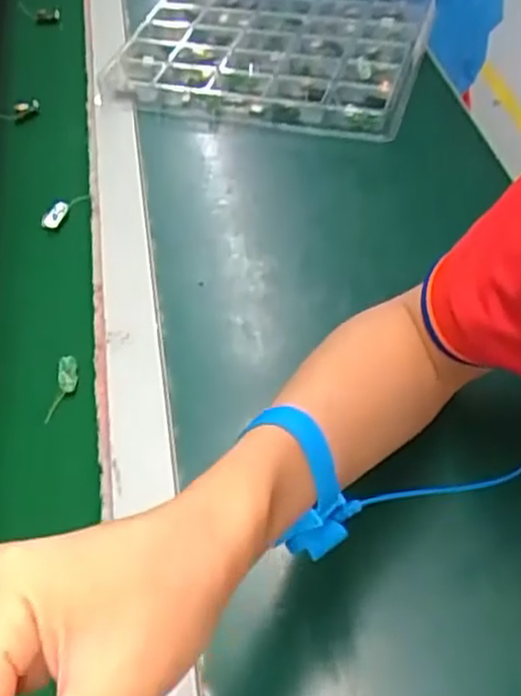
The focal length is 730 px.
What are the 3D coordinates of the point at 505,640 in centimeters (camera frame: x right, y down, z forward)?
(13.1, 15.7, 40.4)

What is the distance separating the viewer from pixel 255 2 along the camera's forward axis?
75.1 cm

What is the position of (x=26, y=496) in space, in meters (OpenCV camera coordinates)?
(-0.254, 0.161, 0.798)

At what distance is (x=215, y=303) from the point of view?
0.543 meters

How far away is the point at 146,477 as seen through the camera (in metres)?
0.455

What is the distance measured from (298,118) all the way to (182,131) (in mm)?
113

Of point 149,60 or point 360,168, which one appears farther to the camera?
point 149,60

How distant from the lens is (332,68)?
2.227ft

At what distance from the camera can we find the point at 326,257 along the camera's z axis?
1.848 feet

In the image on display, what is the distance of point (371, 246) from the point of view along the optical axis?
572 millimetres

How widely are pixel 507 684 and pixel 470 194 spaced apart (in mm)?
357

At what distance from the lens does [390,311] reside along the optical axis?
0.412m

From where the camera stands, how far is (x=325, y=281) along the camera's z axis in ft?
1.815

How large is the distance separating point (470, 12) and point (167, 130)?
1.831ft

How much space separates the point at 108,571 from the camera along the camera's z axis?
0.219 metres

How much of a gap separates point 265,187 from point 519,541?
332 millimetres

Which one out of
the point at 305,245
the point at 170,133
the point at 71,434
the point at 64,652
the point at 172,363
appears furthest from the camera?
the point at 71,434

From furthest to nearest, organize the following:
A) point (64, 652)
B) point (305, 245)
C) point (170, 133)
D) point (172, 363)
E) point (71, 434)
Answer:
point (71, 434) → point (170, 133) → point (305, 245) → point (172, 363) → point (64, 652)

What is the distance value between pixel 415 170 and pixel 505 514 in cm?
30.1

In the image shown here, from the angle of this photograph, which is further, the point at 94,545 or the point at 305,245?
the point at 305,245

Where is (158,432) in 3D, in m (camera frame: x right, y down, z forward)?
(-0.067, 0.055, 0.476)

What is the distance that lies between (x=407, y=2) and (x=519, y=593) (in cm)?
60.5
